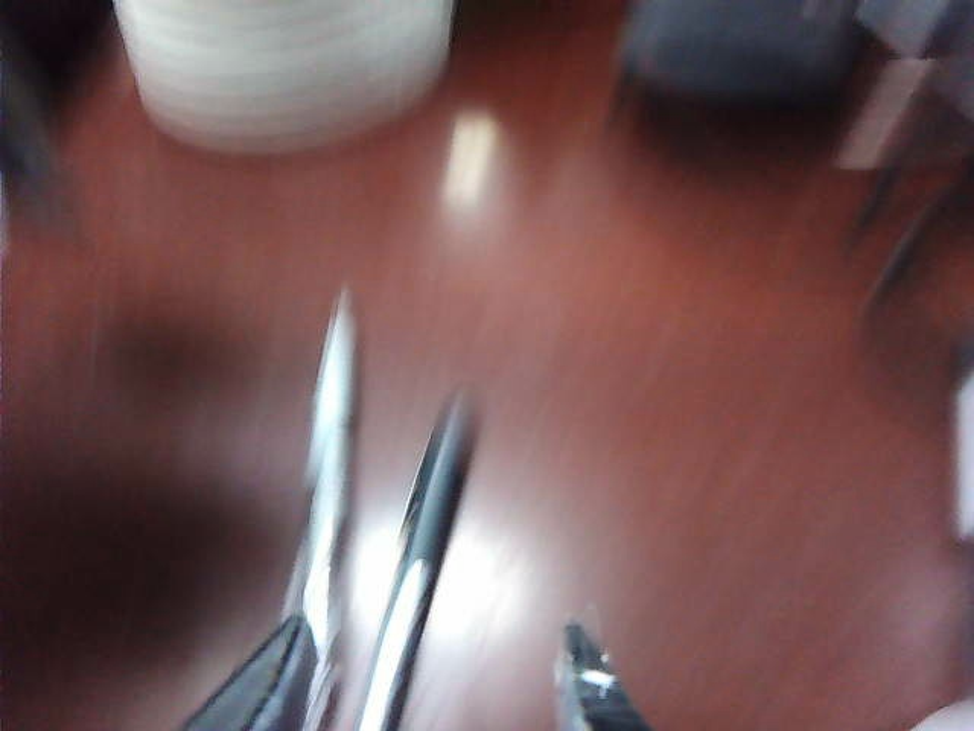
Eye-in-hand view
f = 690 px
what's the forward distance to the black pen from the fingertips along the tool axis
a) 22.1 cm
b) 10.5 cm
c) 46.3 cm
d) 5.0 cm
b
How far do the arm's fingertips sit from the big white ribbed cone?
a) 28.8 cm
b) 5.6 cm
c) 16.7 cm
d) 9.7 cm
a
